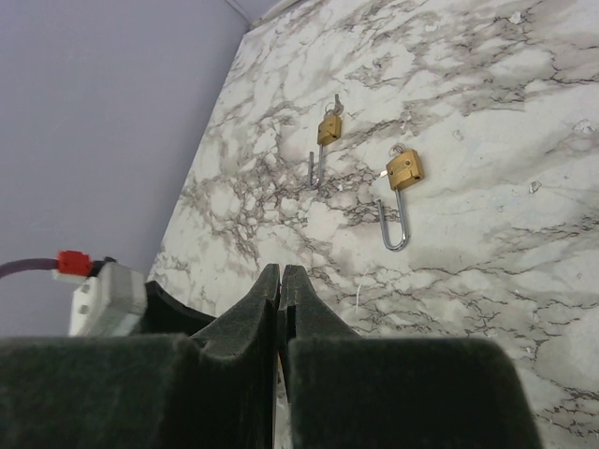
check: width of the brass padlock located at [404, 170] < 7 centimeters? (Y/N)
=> Y
